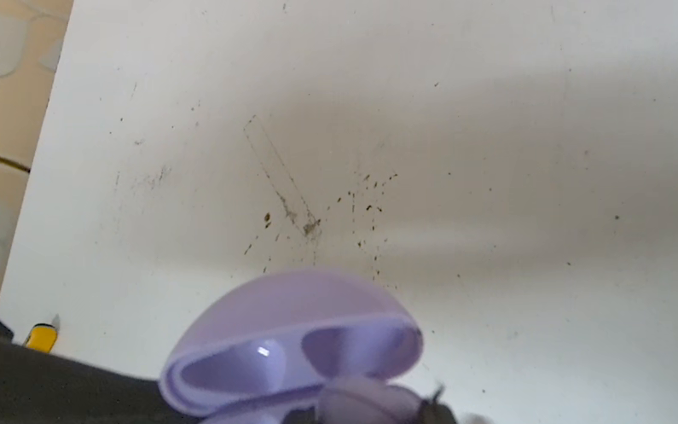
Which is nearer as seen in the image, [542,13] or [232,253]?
[542,13]

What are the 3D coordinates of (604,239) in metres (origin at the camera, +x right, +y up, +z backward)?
(0.094, -0.008, -0.203)

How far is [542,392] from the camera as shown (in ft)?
0.691

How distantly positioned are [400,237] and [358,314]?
0.507ft

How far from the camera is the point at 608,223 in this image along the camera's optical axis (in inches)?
7.97

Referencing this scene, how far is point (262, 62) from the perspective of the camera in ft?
1.121

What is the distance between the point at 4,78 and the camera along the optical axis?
0.571 meters

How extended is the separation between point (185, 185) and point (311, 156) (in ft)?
0.351

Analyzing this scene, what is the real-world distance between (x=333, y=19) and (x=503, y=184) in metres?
0.138

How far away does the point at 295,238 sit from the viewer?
0.985 feet

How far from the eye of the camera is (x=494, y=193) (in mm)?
233

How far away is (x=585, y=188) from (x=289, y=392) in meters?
0.143

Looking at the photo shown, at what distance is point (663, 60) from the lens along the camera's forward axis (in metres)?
0.197

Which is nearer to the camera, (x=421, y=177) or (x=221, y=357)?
(x=221, y=357)

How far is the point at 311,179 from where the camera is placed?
29.9cm

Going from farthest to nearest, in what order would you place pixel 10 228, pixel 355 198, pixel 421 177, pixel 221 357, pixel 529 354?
pixel 10 228 → pixel 355 198 → pixel 421 177 → pixel 529 354 → pixel 221 357

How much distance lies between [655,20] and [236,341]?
185 millimetres

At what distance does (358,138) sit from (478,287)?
9.2 cm

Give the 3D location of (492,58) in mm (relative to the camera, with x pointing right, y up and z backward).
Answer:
(68, 63, -241)

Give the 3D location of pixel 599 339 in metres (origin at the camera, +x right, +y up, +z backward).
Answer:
(0.089, -0.039, -0.200)

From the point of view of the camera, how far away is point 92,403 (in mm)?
116

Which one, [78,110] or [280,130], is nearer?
[280,130]

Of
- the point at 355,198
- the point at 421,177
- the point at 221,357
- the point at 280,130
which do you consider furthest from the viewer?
the point at 280,130
